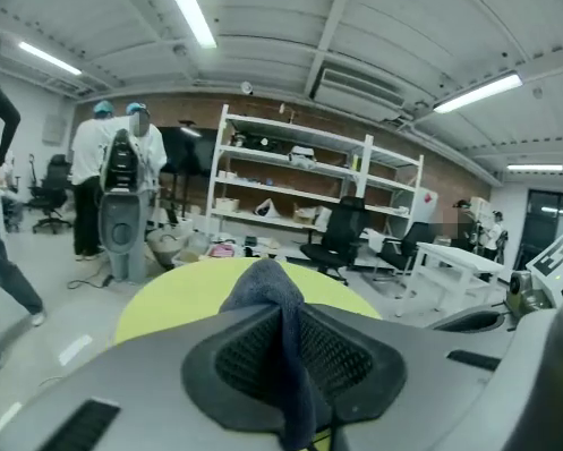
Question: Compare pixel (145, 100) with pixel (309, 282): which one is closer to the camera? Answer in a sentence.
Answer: Pixel (309, 282) is closest.

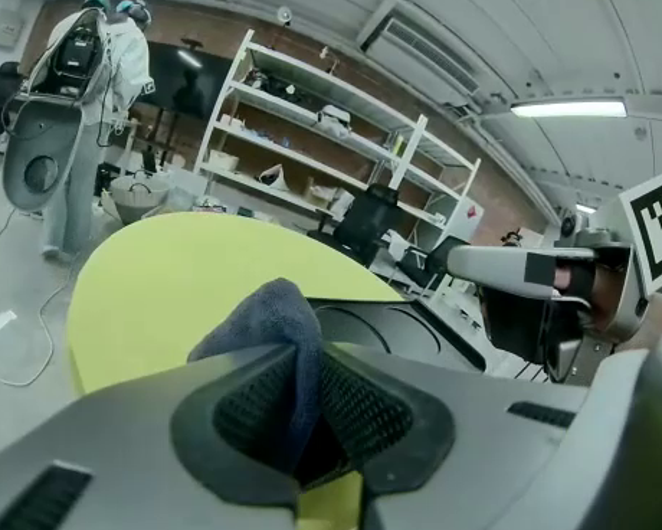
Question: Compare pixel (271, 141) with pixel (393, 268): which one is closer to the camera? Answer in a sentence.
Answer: Pixel (271, 141) is closest.

